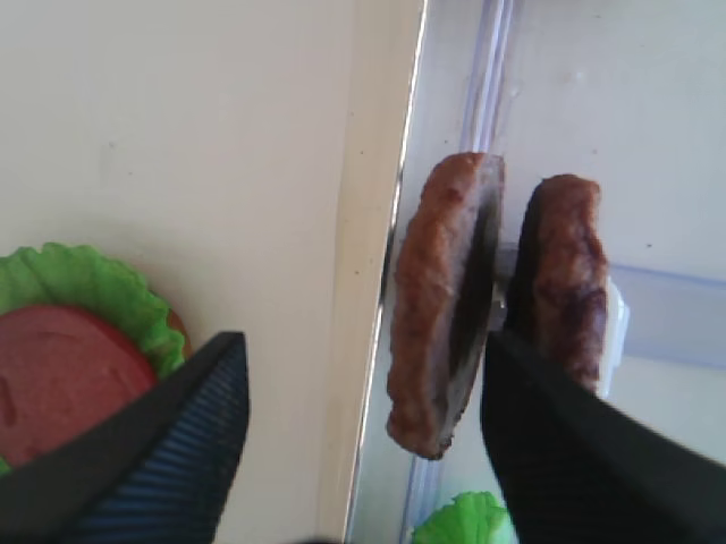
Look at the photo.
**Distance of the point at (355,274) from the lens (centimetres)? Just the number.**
22.9

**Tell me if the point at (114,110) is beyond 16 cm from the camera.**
yes

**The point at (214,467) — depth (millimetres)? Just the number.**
99

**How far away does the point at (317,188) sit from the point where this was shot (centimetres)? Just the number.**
22.8

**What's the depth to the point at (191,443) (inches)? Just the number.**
3.4

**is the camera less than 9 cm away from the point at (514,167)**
no

